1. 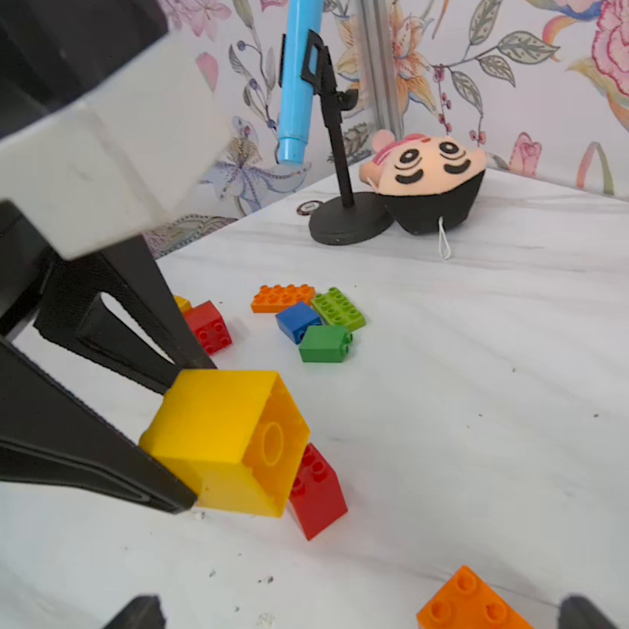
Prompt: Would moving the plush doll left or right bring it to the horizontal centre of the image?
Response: left

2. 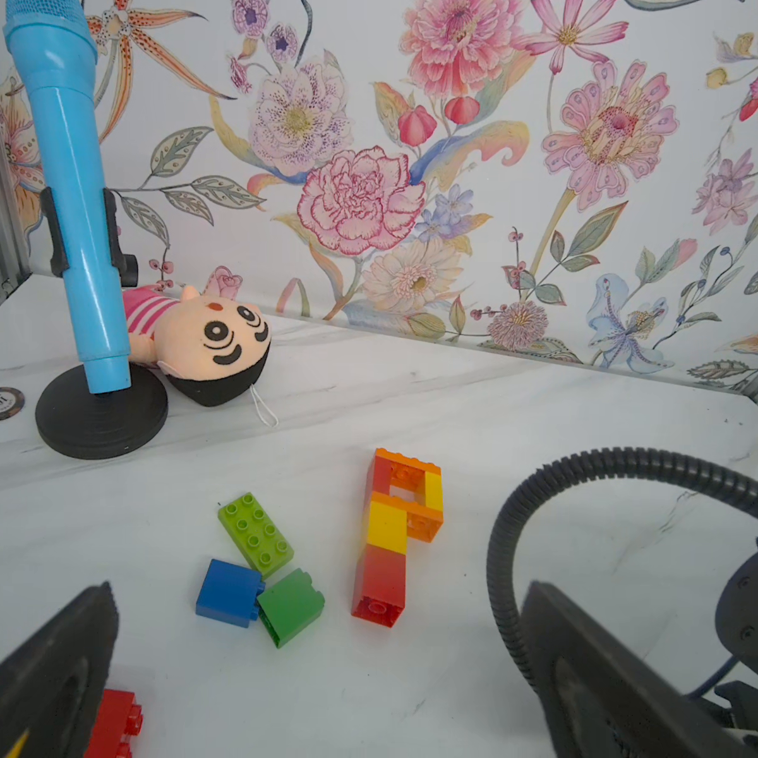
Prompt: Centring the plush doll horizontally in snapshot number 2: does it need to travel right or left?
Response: right

